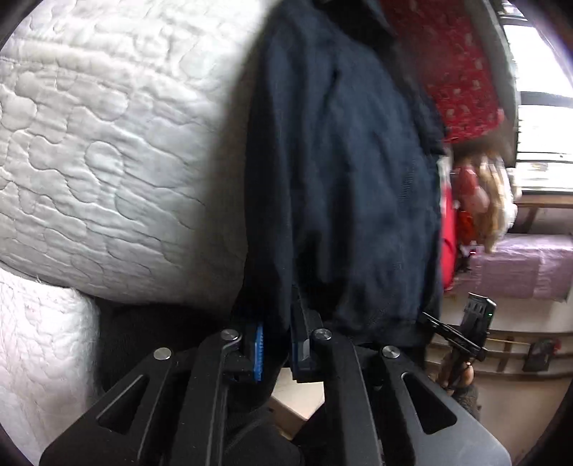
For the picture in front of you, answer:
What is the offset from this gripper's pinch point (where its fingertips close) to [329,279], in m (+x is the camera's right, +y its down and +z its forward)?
(0.037, -0.003, 0.023)

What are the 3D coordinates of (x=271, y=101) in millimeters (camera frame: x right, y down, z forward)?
(-3, -58, 83)

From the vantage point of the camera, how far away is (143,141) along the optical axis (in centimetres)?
8.7

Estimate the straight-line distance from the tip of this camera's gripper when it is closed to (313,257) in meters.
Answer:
0.033

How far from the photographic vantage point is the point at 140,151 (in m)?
0.088

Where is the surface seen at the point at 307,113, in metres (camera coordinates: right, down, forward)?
(0.017, -0.073, 0.117)

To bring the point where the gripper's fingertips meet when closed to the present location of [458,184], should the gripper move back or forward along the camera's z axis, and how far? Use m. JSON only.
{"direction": "forward", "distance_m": 0.630}

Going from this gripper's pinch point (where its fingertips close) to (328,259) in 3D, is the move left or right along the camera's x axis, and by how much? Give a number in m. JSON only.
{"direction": "right", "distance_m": 0.034}

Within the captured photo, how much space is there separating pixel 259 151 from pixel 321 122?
0.069m

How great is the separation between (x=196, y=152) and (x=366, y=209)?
0.127 meters

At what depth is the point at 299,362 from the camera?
0.069 metres

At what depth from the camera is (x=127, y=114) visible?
78mm

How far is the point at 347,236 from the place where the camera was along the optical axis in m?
0.149

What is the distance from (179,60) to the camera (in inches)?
2.80

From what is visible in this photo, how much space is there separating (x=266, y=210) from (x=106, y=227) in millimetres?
87

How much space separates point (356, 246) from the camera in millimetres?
154

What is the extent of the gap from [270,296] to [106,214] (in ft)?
0.306

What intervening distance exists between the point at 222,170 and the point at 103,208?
6.7 cm

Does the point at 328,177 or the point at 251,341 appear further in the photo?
the point at 328,177

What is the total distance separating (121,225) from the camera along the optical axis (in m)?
0.095

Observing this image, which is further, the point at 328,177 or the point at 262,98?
the point at 328,177

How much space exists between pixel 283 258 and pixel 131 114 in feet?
0.337

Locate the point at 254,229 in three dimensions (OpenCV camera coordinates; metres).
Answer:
(-0.010, -0.003, 0.091)

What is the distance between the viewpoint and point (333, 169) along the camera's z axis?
141mm
